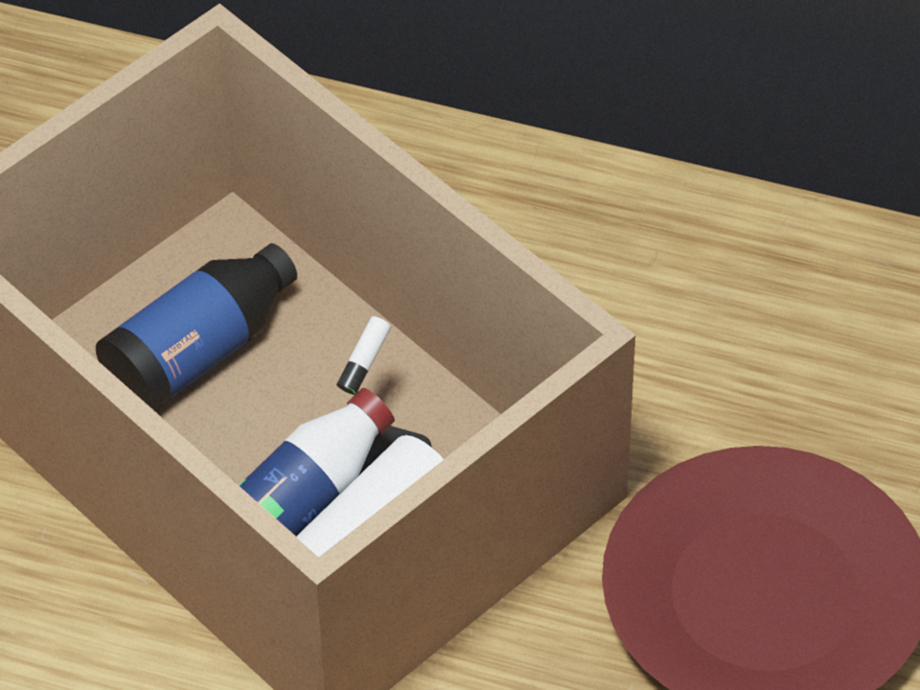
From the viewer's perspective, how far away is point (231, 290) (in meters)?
2.274

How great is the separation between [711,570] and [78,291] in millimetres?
469

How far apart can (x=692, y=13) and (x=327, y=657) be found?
2.151 feet

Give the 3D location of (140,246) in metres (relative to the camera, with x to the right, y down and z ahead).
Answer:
(-0.215, -0.066, 2.356)

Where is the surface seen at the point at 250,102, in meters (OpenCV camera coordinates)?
(-0.137, -0.159, 2.295)

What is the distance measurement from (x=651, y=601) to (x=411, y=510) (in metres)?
0.221

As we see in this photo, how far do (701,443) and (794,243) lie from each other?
0.594ft

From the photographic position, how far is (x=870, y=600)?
2185 mm

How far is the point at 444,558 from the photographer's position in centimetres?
210.1

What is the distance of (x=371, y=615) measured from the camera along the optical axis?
2.076 metres

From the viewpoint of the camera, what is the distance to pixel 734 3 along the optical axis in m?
2.482

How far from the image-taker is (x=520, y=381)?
223.1 cm

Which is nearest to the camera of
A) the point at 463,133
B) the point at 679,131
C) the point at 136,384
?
the point at 136,384

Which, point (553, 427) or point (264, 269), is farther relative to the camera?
point (264, 269)

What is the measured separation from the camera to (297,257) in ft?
7.751

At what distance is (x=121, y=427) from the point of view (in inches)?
82.44

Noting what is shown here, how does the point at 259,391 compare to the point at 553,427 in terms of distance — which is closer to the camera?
the point at 553,427

